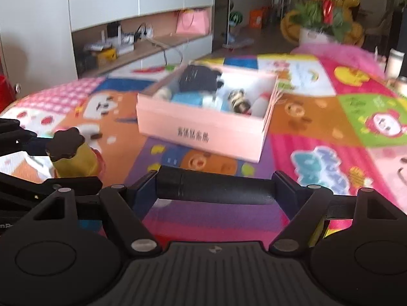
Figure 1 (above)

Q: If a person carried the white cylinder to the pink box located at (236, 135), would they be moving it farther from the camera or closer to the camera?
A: Closer.
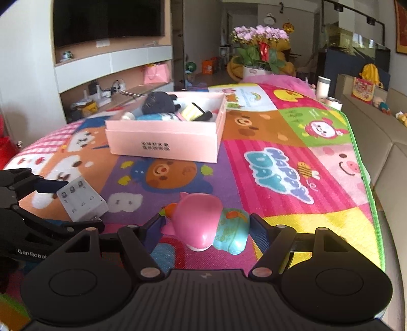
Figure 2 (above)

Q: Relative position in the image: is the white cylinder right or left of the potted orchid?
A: Right.
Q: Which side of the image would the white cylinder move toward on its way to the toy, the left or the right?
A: Left.
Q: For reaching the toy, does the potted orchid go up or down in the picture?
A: Down.
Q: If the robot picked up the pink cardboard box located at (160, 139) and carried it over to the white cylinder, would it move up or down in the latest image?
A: Up.
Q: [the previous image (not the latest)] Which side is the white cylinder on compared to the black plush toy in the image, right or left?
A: Right.
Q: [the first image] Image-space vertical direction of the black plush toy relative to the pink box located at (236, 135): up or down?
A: Up.
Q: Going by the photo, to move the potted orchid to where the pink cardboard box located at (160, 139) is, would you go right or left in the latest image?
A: Left.
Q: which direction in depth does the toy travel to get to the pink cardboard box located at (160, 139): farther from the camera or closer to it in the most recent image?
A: Farther.
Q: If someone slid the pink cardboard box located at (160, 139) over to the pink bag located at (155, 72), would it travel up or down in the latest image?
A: Up.
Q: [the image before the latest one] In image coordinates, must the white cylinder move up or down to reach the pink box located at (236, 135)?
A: Down.
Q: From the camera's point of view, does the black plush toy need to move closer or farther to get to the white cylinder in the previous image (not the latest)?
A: Farther.
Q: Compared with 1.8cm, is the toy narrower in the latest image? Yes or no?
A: No.
